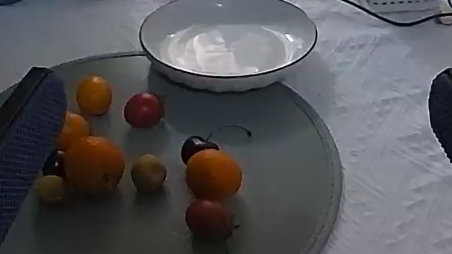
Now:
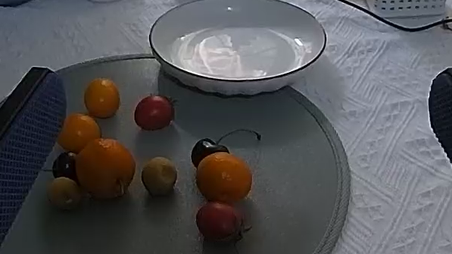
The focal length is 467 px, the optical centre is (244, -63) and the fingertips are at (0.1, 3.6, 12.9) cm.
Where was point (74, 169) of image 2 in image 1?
[63, 167]
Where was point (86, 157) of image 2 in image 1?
[75, 154]
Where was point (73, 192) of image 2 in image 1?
[61, 190]
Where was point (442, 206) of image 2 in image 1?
[435, 202]
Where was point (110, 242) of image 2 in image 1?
[100, 239]
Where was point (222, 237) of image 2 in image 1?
[212, 234]
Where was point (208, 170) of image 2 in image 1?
[198, 167]
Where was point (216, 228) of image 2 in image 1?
[206, 225]
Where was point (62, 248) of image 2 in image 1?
[51, 246]
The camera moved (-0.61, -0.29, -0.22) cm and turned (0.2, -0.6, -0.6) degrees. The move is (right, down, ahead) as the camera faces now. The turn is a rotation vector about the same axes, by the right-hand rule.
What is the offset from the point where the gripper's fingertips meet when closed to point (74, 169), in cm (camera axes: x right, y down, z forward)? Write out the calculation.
Match in image 1: (63, 167)
Lens distortion: too large to triangulate
Estimated depth ~ 29.3 cm
Right of the camera ~ -12.3 cm
Down from the camera ~ 16.8 cm
From the fingertips = (right, down, depth) - fingertips = (-12.3, 16.8, 29.3) - (0.1, 3.6, 12.9) = (-12.4, 13.2, 16.4) cm
Is that point where the fingertips would close? no
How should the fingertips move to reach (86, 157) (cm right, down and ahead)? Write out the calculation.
Match in image 1: (75, 154)
Lens distortion: too large to triangulate
Estimated depth ~ 28.5 cm
Right of the camera ~ -10.9 cm
Down from the camera ~ 15.2 cm
From the fingertips = (right, down, depth) - fingertips = (-10.9, 15.2, 28.5) - (0.1, 3.6, 12.9) = (-11.0, 11.6, 15.6) cm
Is that point where the fingertips would close? no
